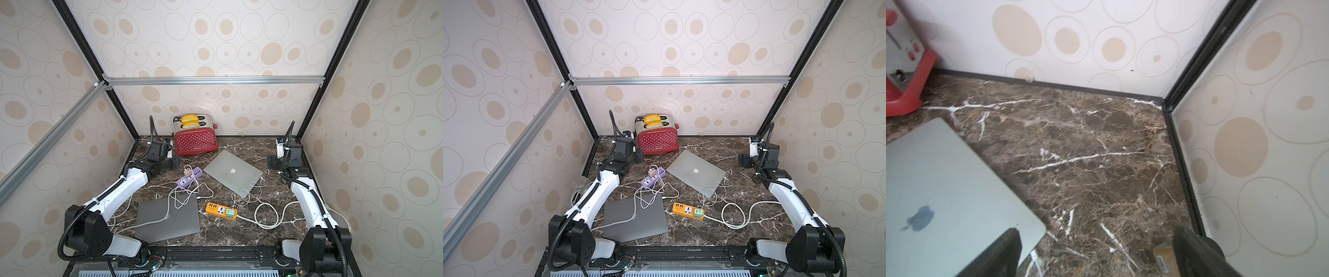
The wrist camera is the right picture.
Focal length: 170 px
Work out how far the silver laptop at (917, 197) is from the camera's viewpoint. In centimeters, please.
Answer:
roughly 24.9 centimeters
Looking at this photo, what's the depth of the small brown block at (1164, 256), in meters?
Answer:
roughly 0.265 meters
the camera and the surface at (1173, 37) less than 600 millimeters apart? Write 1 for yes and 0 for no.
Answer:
1
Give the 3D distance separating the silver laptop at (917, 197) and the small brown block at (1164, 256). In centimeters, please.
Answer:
roughly 38.8 centimeters
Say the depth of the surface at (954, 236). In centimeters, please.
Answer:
roughly 23.7 centimeters
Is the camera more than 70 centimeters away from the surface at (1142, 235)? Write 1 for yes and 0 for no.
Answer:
0
